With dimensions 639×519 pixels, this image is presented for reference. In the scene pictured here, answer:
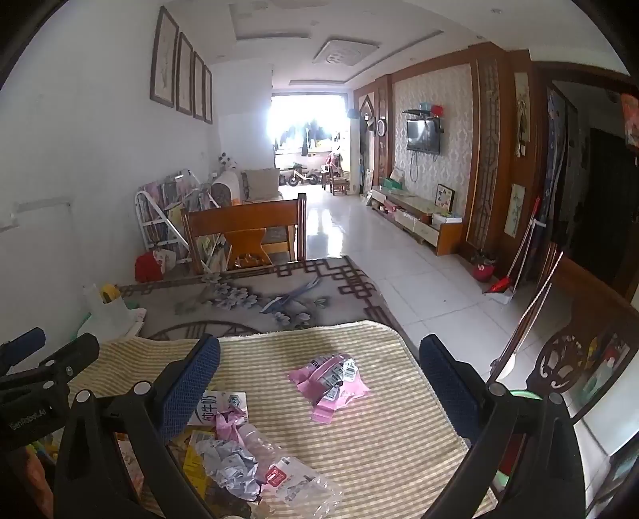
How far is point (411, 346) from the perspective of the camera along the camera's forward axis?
0.463 meters

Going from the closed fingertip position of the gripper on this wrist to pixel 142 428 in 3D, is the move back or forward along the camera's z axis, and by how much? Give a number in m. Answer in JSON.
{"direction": "back", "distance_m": 0.084}

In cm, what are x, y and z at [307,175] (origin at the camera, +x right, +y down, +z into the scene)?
(-28.8, -211.7, 533.1)

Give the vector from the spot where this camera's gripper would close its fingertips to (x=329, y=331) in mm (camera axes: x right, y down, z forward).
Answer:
(19, 96, 376)

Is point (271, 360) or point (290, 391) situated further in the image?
point (271, 360)

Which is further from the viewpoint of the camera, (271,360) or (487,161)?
(487,161)

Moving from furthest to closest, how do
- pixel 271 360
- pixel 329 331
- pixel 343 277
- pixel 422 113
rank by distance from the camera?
pixel 422 113, pixel 343 277, pixel 329 331, pixel 271 360

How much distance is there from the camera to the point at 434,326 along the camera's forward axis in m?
1.549

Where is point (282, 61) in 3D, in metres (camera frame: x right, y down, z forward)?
(-0.533, -2.991, 2.571)

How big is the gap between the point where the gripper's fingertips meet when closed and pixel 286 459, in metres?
0.226

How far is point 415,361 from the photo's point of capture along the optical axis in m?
0.418

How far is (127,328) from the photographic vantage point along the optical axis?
0.450 m

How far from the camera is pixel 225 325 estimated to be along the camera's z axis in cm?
52.7

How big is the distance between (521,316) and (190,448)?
225.3 centimetres

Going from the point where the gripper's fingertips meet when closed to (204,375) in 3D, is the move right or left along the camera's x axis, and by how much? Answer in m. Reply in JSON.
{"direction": "left", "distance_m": 0.050}

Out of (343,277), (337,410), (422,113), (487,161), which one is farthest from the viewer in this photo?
(422,113)

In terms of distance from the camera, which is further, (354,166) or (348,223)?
(354,166)

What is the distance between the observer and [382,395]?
36.1cm

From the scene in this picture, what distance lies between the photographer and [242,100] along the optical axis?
2.743 metres

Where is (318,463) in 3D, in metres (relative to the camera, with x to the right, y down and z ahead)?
(-0.001, 0.271, 0.262)

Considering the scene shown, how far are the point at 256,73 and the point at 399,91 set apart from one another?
2187 mm

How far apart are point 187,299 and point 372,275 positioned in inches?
69.88

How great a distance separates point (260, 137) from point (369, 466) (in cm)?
385.4

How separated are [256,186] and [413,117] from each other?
8.090 ft

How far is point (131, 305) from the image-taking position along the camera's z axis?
0.580 metres

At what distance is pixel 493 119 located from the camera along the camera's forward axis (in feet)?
5.149

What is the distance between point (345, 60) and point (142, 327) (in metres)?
3.925
